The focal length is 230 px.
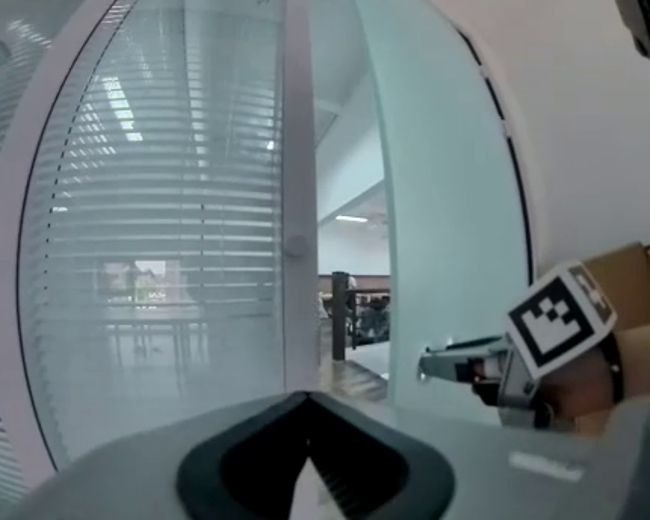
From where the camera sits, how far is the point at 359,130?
2657 mm

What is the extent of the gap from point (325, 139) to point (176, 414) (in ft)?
12.620

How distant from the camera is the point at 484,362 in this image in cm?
18.7

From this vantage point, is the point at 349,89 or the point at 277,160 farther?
the point at 349,89

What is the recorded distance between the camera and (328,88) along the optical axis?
8.670ft

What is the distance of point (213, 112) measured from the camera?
0.923 feet

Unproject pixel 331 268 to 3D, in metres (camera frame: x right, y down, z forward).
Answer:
(0.119, 0.141, 3.917)

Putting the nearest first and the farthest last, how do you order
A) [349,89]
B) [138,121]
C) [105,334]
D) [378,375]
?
[105,334] → [138,121] → [378,375] → [349,89]

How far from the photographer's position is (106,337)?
193 mm

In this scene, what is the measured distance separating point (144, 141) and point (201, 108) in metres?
0.096

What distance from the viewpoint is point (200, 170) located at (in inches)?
10.56

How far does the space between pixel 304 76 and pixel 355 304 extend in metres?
3.397

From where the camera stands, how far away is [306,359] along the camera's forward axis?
298mm

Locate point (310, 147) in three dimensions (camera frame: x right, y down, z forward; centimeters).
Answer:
(-1.9, -17.6, 33.9)

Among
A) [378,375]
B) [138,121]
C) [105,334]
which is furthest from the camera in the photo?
[378,375]

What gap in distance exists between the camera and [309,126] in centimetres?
34.2

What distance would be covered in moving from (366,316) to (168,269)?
12.099ft

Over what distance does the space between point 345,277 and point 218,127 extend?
2.909 metres

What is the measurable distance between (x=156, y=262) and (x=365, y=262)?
401.9 centimetres

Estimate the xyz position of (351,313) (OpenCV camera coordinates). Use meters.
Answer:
(0.428, 0.843, 3.544)

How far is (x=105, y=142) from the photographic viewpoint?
209mm

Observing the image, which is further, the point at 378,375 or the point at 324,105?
the point at 324,105

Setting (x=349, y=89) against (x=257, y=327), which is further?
(x=349, y=89)
